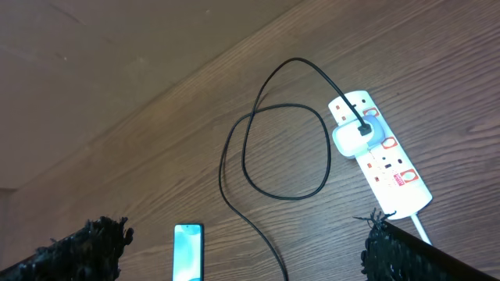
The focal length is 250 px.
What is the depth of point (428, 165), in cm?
36.9
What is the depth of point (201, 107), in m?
0.613
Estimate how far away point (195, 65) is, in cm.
63.7
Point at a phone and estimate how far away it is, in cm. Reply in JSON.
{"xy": [188, 232], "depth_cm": 53.1}
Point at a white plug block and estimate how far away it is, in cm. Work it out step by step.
Position in the image: (396, 183)
Endpoints: (338, 96), (412, 214)
Apparent size = √((412 - 338)² + (214 - 96)²) = 139 px
True size ≈ 20.8 cm
Distance = focal length × true size / apparent size = 250 × 20.8 / 139 = 37.4 cm
